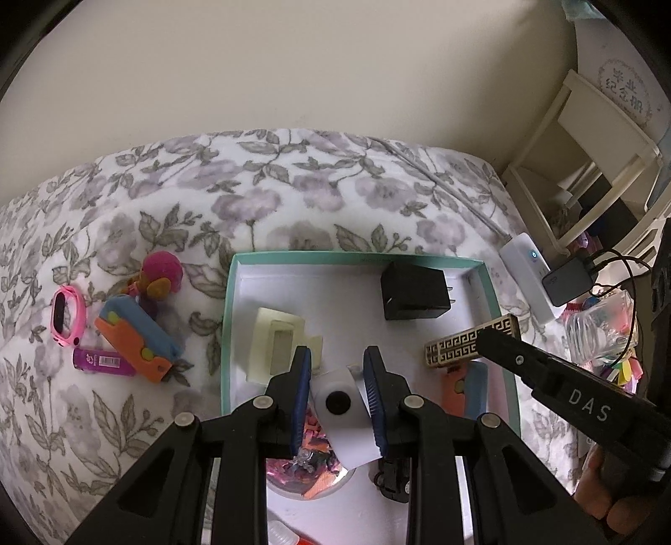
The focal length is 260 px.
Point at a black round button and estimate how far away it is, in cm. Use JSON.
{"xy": [340, 403], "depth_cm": 9.4}
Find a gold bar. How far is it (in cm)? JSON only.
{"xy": [466, 343], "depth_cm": 16.5}
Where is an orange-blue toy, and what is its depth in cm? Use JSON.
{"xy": [467, 389], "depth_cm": 16.1}
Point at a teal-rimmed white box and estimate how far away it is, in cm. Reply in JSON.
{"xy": [226, 336], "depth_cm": 16.1}
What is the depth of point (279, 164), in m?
0.278
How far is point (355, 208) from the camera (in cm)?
26.4
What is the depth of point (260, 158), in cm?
27.8
